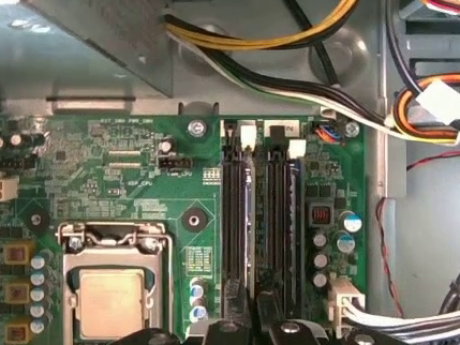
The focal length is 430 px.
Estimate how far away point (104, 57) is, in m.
0.102
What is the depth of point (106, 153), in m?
0.201
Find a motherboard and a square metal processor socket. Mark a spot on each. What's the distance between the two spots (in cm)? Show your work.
Motherboard: pixel (46, 238), depth ≈ 20.0 cm
Square metal processor socket: pixel (110, 313), depth ≈ 19.4 cm
Gap across the image ≈ 4.6 cm
Depth gap = 20.0 - 19.4 = 0.6 cm
Distance = sqrt(gap across the image^2 + depth gap^2) = sqrt(4.6^2 + 0.6^2) = 4.6 cm
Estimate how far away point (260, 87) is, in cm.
19.6
